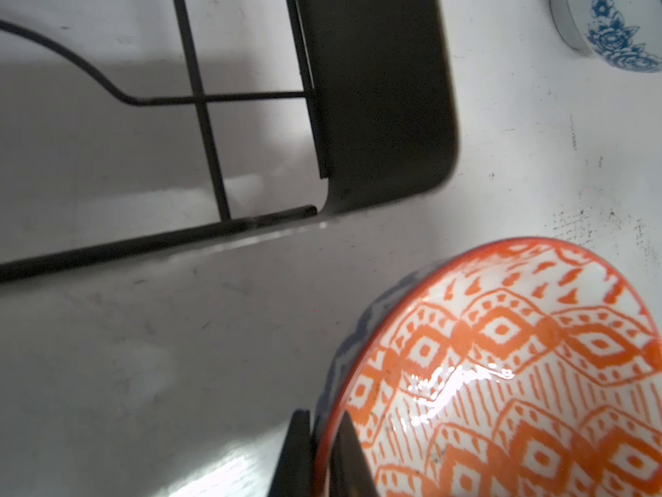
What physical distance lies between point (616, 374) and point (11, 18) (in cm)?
20.3

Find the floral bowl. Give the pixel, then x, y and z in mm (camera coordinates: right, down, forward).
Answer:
[622,12], at (143, -108, 167)

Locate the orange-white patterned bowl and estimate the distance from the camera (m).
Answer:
(518, 380), 0.133 m

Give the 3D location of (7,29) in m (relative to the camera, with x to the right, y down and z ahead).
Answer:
(-0.082, -0.052, 0.081)

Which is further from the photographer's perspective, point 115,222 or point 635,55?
point 635,55

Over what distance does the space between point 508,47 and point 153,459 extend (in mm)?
238

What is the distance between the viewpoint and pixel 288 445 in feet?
0.265

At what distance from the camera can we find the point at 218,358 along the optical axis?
0.374 ft

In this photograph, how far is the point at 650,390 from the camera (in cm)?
11.5

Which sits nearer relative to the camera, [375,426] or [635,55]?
[375,426]

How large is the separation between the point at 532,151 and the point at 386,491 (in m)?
0.177

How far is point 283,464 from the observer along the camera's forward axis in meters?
0.075

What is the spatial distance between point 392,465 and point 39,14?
16.6cm

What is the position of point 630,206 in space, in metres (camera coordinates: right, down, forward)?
(0.213, -0.029, 0.251)

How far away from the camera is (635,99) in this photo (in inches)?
10.17

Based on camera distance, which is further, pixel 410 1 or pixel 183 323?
pixel 183 323

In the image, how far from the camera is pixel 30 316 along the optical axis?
8.9 cm

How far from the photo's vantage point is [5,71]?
0.266 ft

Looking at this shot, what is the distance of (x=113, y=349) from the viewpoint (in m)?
0.099
